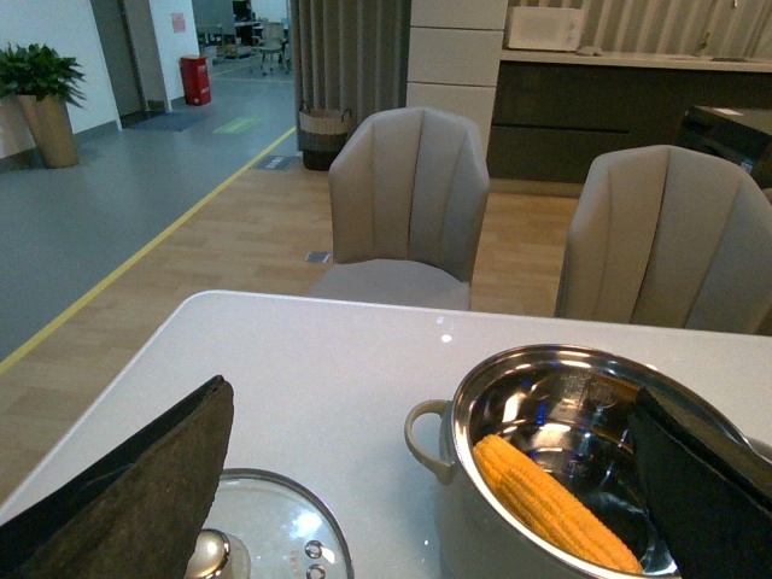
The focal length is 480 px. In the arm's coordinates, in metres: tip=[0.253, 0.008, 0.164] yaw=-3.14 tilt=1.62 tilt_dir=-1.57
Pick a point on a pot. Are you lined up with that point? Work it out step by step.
Pot: at (465, 531)
Spot straight below the gripper: below the picture
Error right in the picture ≈ 0.060 m
Error up in the picture ≈ 0.163 m
Picture right, in the arm's axes = (cos(yaw), sin(yaw)) = (cos(-3.14), sin(-3.14)) = (-1.000, -0.002)
Picture up, in the arm's axes = (-sin(yaw), cos(yaw)) = (0.002, -1.000)
Move = error right × picture right + error up × picture up = 0.060 × (-1.000, -0.002) + 0.163 × (0.002, -1.000) = (-0.060, -0.163) m
New position = tip + move = (0.253, 0.008) + (-0.060, -0.163) = (0.193, -0.155) m
Length of the move = √((-0.060)² + (-0.163)²) = 0.174 m
Lined up (within 0.02 m)? 0.174 ≥ 0.02, so no
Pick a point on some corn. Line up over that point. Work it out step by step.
Corn: at (549, 504)
Spot straight below the gripper: below the picture
Error right in the picture ≈ 0.115 m
Error up in the picture ≈ 0.155 m
Picture right, in the arm's axes = (cos(yaw), sin(yaw)) = (cos(-3.14), sin(-3.14)) = (-1.000, -0.002)
Picture up, in the arm's axes = (-sin(yaw), cos(yaw)) = (0.002, -1.000)
Move = error right × picture right + error up × picture up = 0.115 × (-1.000, -0.002) + 0.155 × (0.002, -1.000) = (-0.115, -0.155) m
New position = tip + move = (0.253, 0.008) + (-0.115, -0.155) = (0.138, -0.147) m
Length of the move = √((-0.115)² + (-0.155)²) = 0.193 m
Lined up already (within 0.02 m)? 0.193 ≥ 0.02, so no
